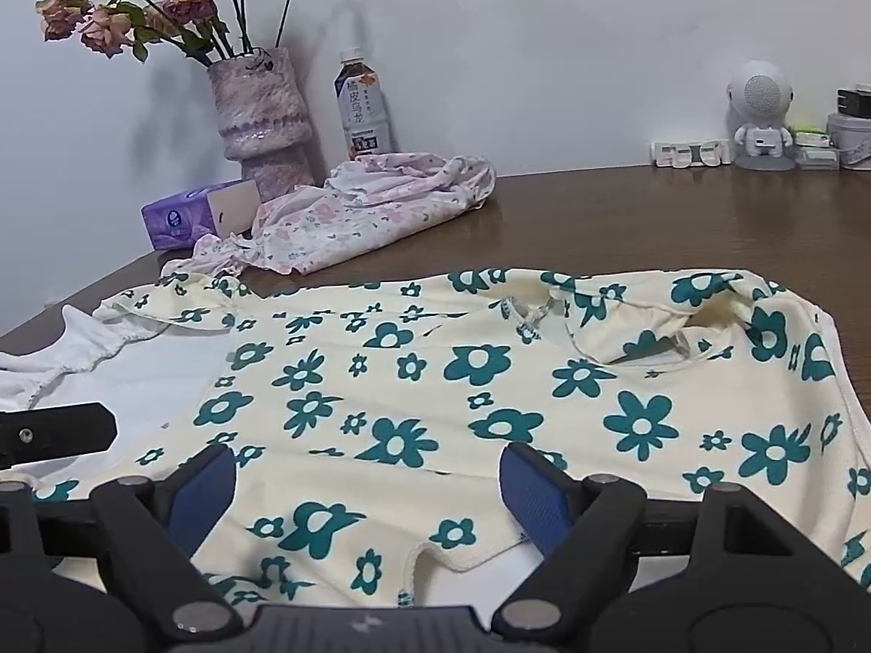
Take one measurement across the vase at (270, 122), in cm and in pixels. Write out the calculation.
Physical size: about 12.7 cm
Opposite edges: (220, 136), (307, 113)
Apparent size = sqrt((307 - 220)^2 + (136 - 113)^2) = 90 px
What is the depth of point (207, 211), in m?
0.663
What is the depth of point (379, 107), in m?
0.727
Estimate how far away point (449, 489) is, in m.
0.187
